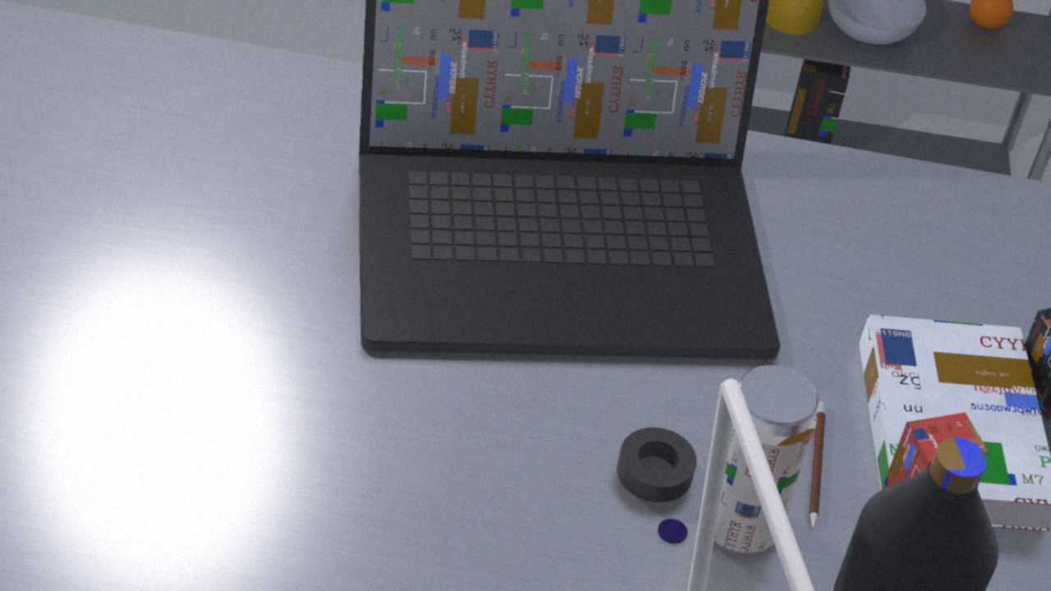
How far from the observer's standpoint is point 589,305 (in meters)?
1.614

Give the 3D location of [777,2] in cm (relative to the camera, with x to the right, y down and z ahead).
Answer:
(37.2, -43.3, 283.9)

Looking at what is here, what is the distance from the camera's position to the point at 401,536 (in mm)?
1437

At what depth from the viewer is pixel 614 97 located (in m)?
1.711

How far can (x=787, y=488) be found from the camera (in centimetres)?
140.9

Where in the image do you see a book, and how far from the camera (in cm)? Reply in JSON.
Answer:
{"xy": [974, 384], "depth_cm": 156.6}

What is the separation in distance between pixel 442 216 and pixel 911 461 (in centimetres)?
52.7

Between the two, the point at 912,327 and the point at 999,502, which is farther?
the point at 912,327

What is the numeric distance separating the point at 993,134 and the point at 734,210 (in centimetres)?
158.0

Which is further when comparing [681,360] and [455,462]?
[681,360]

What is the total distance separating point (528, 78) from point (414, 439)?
36.9cm

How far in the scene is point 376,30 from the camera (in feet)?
5.435

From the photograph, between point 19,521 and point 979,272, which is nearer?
point 19,521

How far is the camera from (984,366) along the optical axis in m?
1.582

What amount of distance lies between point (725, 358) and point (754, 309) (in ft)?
0.192

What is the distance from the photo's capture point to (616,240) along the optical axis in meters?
1.672

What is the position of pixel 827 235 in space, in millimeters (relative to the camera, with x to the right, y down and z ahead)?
(271, -54, 1726)

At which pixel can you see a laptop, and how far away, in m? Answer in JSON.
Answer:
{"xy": [560, 179], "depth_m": 1.722}

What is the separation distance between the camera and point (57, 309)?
5.129 feet
